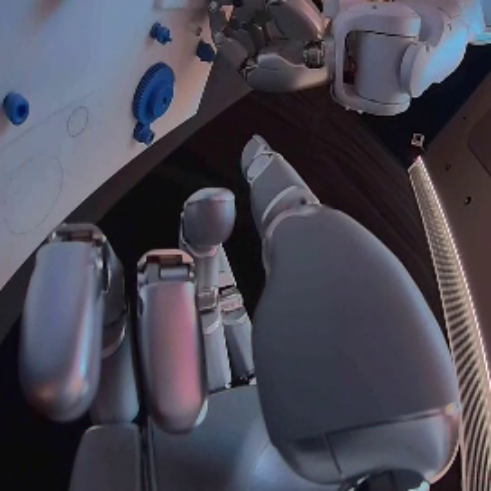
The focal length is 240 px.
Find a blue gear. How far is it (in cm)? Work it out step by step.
Position in the image: (152, 96)
Edge pixels: (134, 134), (169, 65)
Span in pixels = √((169 - 134)² + (134 - 65)²) = 77 px
Real span ≈ 7.6 cm
Depth = focal length × real span / span in pixels = 240 × 7.6 / 77 = 23.7 cm
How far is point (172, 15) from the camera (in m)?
0.190
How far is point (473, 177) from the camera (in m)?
1.641
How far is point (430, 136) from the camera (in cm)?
231.8
